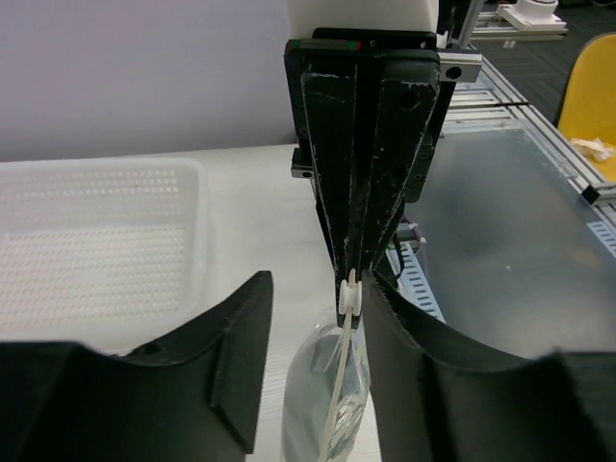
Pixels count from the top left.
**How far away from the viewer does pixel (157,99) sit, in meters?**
0.665 meters

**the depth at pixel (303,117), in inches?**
7.0 inches

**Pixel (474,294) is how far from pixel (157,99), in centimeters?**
62.2 centimeters

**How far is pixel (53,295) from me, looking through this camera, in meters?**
0.504 meters

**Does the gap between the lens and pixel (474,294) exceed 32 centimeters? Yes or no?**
Yes

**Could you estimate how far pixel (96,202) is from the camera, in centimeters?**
56.0 centimeters

